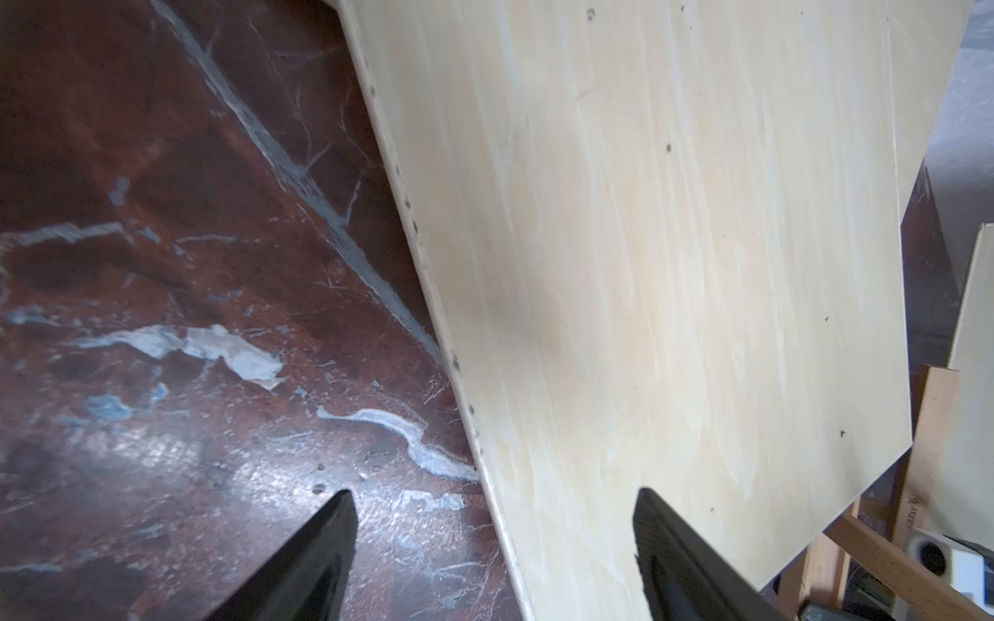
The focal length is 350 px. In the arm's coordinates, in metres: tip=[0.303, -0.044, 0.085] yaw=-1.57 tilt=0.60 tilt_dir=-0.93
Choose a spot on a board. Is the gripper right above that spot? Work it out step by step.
Board: pixel (650, 179)
Where the gripper would land: (417, 408)
Offset right in the image ≈ 0.086 m
Offset up in the image ≈ 0.094 m
Image right, in the arm's axes = (cos(yaw), sin(yaw)) = (cos(-1.57), sin(-1.57)) = (0.001, -1.000)
Image up, in the arm's axes = (-sin(yaw), cos(yaw)) = (1.000, 0.001)
Move = offset right × image right + offset up × image up = 0.086 × (0.001, -1.000) + 0.094 × (1.000, 0.001) = (0.094, -0.086) m
New position = tip + move = (0.303, -0.044) + (0.094, -0.086) = (0.397, -0.130) m
Length of the move = √(0.094² + (-0.086)²) = 0.127 m
Lined up (within 0.02 m)? 0.127 ≥ 0.02, so no
